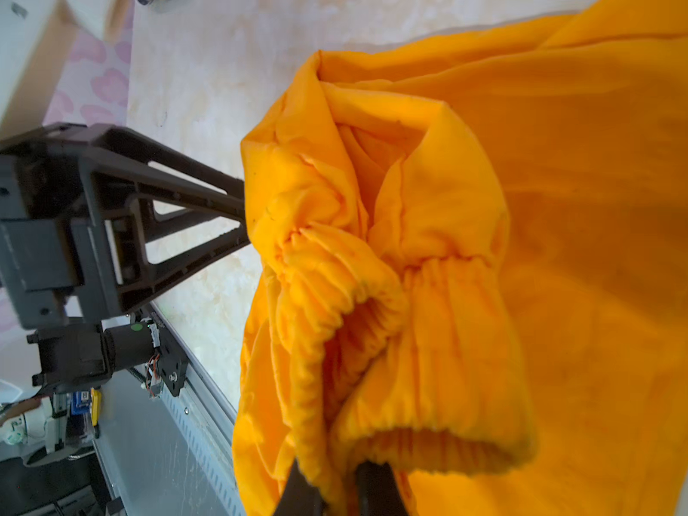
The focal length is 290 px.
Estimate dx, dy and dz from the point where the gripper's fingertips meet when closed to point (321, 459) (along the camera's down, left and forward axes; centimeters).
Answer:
(-0.8, 0.2, -2.9)

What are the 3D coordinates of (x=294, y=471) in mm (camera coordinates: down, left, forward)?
(46, 12, 66)

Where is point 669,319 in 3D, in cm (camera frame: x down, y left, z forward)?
(2.4, -13.8, 12.5)

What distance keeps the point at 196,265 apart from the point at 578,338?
0.19m

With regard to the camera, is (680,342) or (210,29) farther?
(210,29)

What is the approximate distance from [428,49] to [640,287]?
163mm

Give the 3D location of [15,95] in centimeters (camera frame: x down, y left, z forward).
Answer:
(-5.4, 11.7, 10.0)

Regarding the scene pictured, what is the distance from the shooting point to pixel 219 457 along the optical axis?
0.37 meters

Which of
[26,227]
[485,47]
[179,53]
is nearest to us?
[26,227]

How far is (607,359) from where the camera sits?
5.25 inches

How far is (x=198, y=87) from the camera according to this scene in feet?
1.18

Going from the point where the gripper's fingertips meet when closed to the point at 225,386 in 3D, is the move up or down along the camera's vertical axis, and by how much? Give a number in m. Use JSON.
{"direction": "down", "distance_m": 0.101}

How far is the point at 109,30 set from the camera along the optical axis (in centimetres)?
10.7

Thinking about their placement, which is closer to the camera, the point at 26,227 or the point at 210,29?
the point at 26,227

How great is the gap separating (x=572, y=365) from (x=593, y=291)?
0.112ft

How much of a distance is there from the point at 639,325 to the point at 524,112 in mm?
107

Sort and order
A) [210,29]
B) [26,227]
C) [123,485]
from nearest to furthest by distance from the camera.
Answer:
1. [26,227]
2. [210,29]
3. [123,485]

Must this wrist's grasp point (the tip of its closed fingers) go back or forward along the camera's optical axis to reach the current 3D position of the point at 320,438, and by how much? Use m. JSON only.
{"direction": "back", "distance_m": 0.028}

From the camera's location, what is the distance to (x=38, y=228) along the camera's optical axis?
0.325ft

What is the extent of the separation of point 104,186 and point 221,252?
2.17 inches

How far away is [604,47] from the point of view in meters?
0.13

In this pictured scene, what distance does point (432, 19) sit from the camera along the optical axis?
18.2 cm

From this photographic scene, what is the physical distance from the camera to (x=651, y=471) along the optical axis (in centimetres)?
12.7

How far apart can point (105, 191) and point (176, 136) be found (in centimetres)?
34.5

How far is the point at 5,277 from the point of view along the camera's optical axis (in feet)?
0.33

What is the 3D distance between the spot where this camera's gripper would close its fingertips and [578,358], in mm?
121
